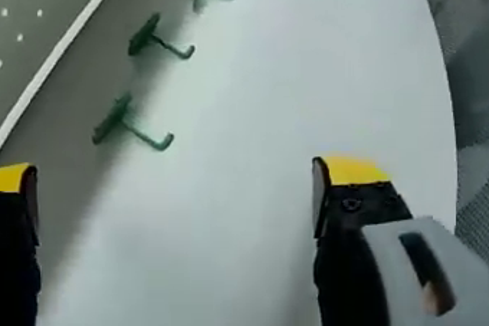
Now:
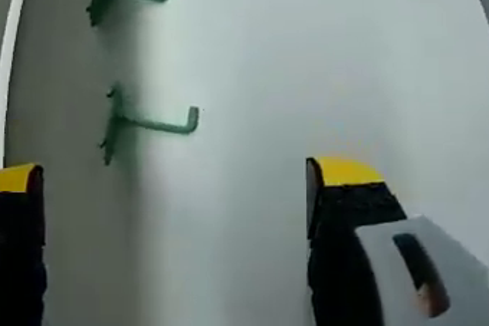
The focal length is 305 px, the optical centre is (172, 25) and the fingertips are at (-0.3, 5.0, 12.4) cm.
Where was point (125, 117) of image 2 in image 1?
[121, 120]
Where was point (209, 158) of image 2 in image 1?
[166, 174]
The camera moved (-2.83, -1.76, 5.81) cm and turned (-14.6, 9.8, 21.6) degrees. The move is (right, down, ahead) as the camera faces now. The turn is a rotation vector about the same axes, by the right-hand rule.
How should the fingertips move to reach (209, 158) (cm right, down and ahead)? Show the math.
Same point in image 1: (166, 174)
Lens distortion: large, but it has little effect on this depth
With the camera's turn undone = (166, 174) rotated by (14.6, -9.8, -21.6) degrees = (154, 90)
Disparity in y = 90 − 158 = -68 px
Pixels from centre = 90 − 25 = 65 px
Depth = (focal length × move down − pixels from centre × move ahead) ÷ disparity = (305 × (-1.76) − 65 × 5.81) ÷ (-68) = (-536.8 − 377.65) ÷ (-68) = -914.45 ÷ (-68) = 13.4 cm
Right of the camera ≈ 1.8 cm
Down from the camera ≈ 6.4 cm
From the fingertips = (right, down, depth) − fingertips = (1.8, 6.4, 13.4) − (-0.3, 5.0, 12.4) = (2.1, 1.4, 1.0) cm
Between the fingers? maybe
